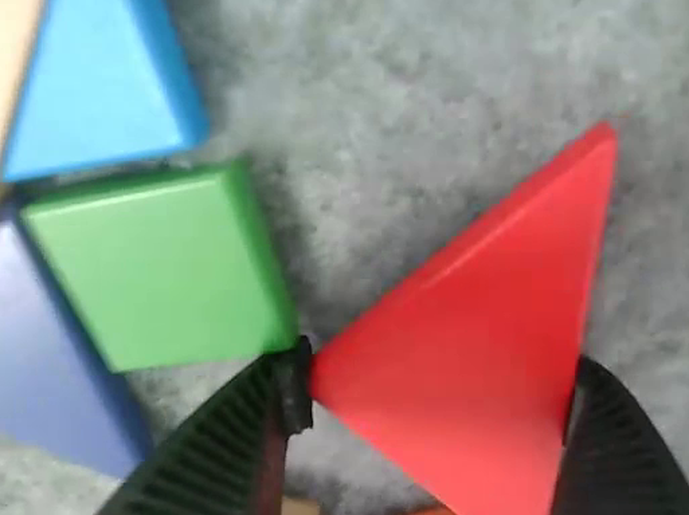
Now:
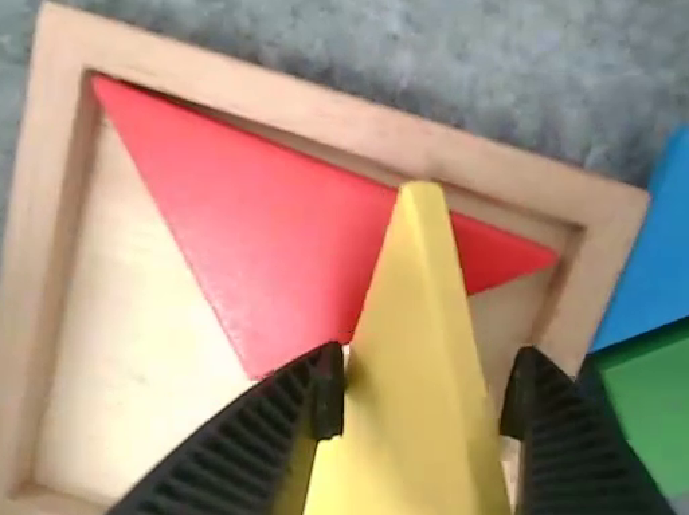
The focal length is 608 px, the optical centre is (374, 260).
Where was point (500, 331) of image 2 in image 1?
out of view
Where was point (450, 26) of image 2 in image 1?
out of view
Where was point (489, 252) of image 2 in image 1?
out of view
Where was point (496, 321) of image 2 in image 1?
out of view
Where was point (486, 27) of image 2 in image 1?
out of view
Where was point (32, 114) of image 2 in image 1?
out of view
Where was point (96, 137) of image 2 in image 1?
out of view
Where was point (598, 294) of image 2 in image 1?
out of view
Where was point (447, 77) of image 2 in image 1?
out of view
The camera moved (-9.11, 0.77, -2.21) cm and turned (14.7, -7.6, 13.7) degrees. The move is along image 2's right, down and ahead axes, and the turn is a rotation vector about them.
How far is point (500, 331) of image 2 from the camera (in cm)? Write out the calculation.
Match in image 1: out of view, so can't triangulate
Depth ≈ 13.0 cm
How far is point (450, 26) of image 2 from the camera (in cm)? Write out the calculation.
Match in image 1: out of view, so can't triangulate
Depth ≈ 12.2 cm
